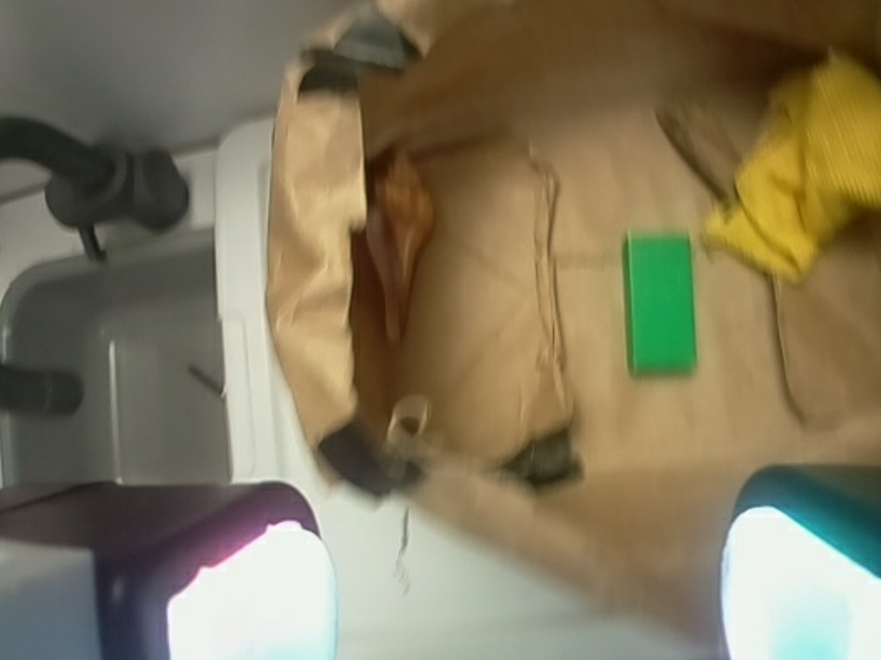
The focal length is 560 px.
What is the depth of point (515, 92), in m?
0.259
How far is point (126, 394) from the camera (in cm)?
35.4
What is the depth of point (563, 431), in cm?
24.8
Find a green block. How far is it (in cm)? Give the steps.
Pixel: (659, 273)
Edges: (656, 234), (662, 374)
Apparent size = sqrt((662 - 656)^2 + (374 - 234)^2) = 140 px
Actual size: about 6.3 cm
Distance from the camera = focal length * actual size / apparent size = 560 * 6.3 / 140 = 25.2 cm
